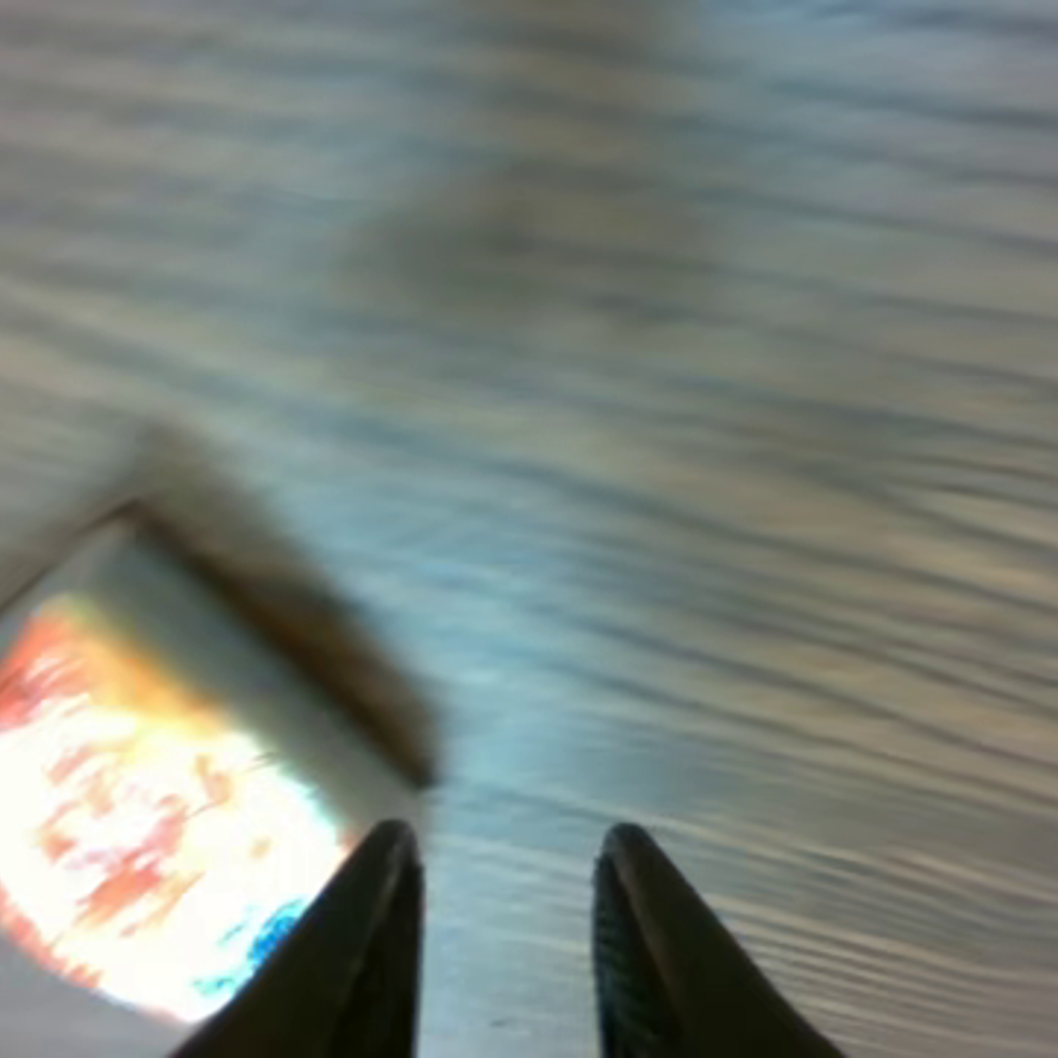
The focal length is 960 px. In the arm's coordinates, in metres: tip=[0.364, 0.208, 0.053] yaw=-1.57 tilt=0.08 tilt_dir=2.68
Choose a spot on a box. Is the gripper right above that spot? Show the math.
Box: at (116, 780)
Going straight down, the gripper lands at: (519, 563)
Error right in the image ≈ -0.057 m
Error up in the image ≈ -0.023 m
Image right, in the arm's axes = (cos(yaw), sin(yaw)) = (cos(-1.57), sin(-1.57)) = (0.001, -1.000)
Image up, in the arm's axes = (-sin(yaw), cos(yaw)) = (1.000, 0.001)
Move = error right × image right + error up × image up = -0.057 × (0.001, -1.000) + (-0.023) × (1.000, 0.001) = (-0.023, 0.057) m
New position = tip + move = (0.364, 0.208) + (-0.023, 0.057) = (0.341, 0.265) m
Length of the move = √((-0.023)² + 0.057²) = 0.061 m
Lined up (within 0.02 m)? 0.061 ≥ 0.02, so no
